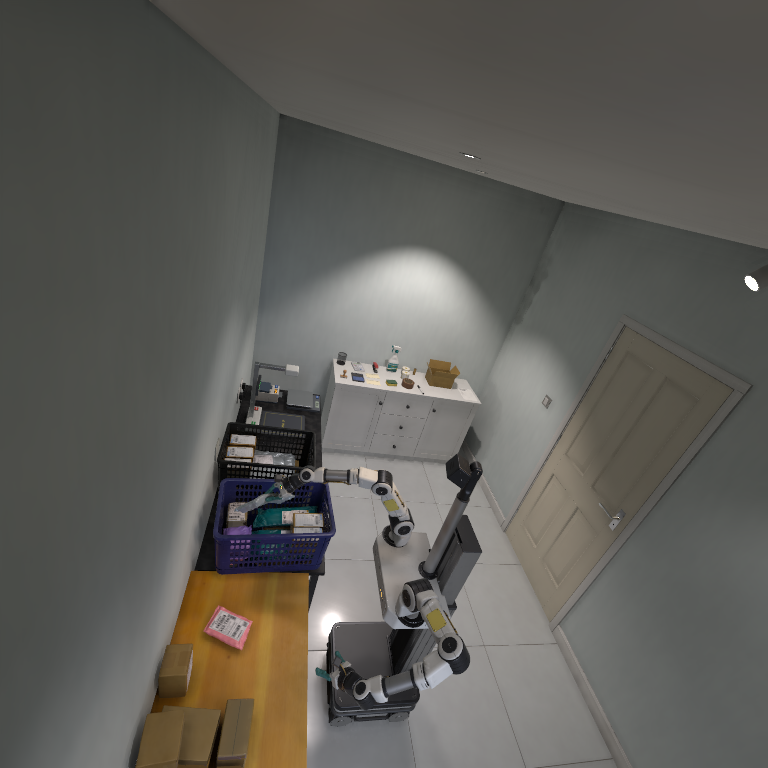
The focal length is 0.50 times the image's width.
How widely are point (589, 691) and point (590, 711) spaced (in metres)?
0.10

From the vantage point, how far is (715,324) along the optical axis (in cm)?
203.9

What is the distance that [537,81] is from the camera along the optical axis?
410 millimetres

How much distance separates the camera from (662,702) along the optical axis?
2023 mm

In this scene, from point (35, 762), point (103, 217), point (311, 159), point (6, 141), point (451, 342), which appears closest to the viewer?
point (6, 141)

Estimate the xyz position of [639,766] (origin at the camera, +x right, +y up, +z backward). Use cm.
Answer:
(133.9, -200.4, -208.8)

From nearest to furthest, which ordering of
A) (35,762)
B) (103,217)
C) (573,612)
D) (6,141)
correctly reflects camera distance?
1. (6,141)
2. (103,217)
3. (35,762)
4. (573,612)

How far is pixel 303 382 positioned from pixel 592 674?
3.08m

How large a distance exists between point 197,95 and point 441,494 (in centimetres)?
344.9

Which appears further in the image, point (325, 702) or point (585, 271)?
point (585, 271)

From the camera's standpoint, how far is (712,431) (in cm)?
196.6

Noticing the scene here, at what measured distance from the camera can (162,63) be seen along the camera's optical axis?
0.64 metres

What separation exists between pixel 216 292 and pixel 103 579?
96.0 centimetres

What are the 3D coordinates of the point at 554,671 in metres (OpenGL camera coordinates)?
(1.096, -1.848, -2.562)

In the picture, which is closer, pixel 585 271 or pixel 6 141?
pixel 6 141

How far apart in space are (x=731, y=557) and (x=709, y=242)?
158.7 cm

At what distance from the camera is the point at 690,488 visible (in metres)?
2.04

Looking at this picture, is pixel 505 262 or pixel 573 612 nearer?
pixel 573 612

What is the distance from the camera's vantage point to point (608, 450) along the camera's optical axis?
8.431 ft

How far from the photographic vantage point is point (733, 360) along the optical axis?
1.93 metres

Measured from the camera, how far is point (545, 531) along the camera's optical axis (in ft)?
9.96

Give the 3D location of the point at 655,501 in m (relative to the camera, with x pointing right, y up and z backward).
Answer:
(1.497, -0.648, -2.198)

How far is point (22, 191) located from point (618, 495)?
2.88 metres
